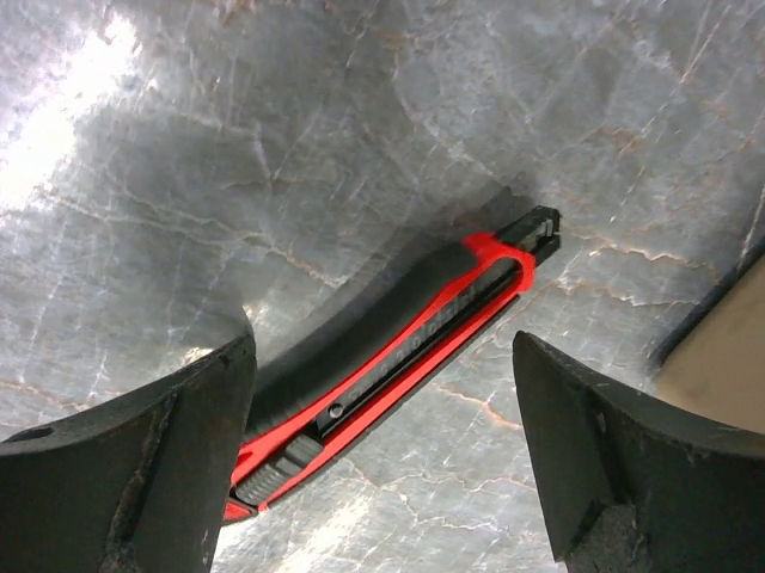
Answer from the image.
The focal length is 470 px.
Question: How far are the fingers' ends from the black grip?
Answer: Estimated at 13 mm.

